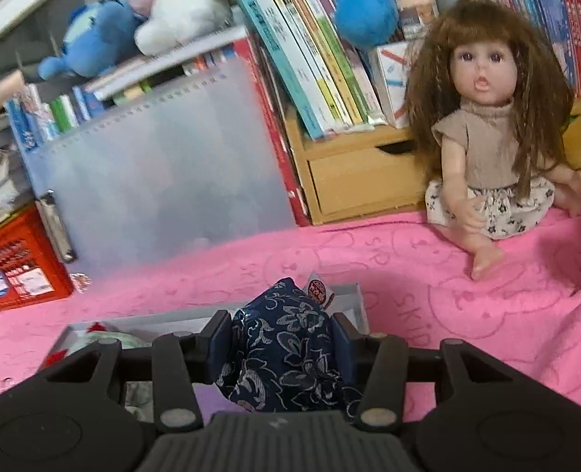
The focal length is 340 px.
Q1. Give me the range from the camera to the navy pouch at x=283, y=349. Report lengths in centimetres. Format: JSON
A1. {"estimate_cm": 12.2}

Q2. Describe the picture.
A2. A black gripper holds a dark blue patterned cloth item over a light-coloured box on a pink cloth, with a long-haired doll, books and plush toys behind it.

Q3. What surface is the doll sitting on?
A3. The doll is sitting on a pink cloth.

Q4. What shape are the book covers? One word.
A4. Rectangular

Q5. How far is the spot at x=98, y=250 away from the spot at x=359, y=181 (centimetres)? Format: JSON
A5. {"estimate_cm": 33.3}

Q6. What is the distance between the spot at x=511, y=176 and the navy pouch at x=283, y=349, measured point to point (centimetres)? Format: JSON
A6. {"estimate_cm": 28.4}

